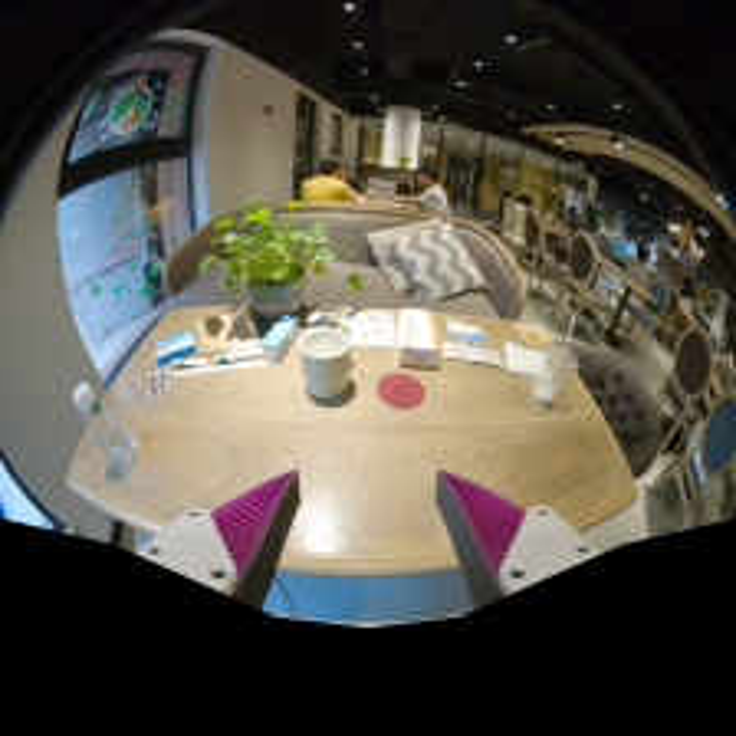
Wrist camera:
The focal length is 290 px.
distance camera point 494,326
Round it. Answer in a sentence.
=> The depth of point 494,326 is 75 cm.
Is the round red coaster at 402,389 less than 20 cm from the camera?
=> No
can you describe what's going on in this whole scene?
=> it looks like a cafe or restaurant, with a wooden table up close holding a light-coloured mug, a red disc, a leafy potted plant, a clear bottle, a clear glass and some papers and small boxes. behind it is a curved grey sofa with zigzag cushions, and a couple of people are sitting further back. there are more tables and chairs on the right under a dark ceiling with small lights.
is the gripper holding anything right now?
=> no, its jaws are open with nothing between them.
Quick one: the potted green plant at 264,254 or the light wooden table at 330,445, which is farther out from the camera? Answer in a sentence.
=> When the light wooden table at 330,445 and the potted green plant at 264,254 are compared by camera distance, the farther is the potted green plant.
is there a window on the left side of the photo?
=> yes, there is.
